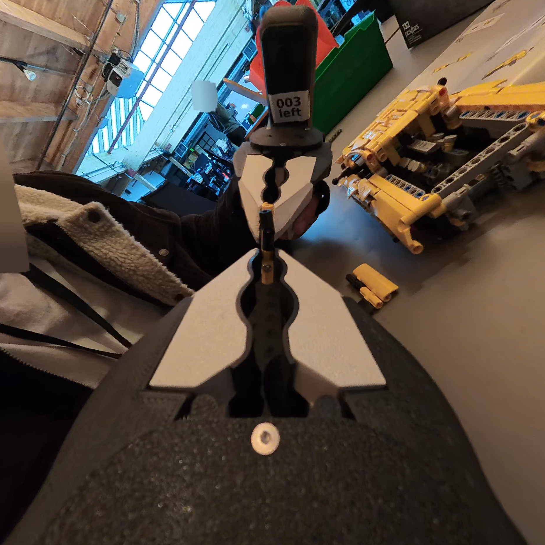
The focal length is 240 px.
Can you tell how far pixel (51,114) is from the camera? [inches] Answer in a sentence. From where the picture was taken, pixel (51,114) is about 147.3 in away.
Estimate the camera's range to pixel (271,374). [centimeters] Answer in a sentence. The z-distance from the camera to pixel (271,374) is 20.1 cm.
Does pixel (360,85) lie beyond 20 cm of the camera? Yes.
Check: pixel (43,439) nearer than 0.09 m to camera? No.
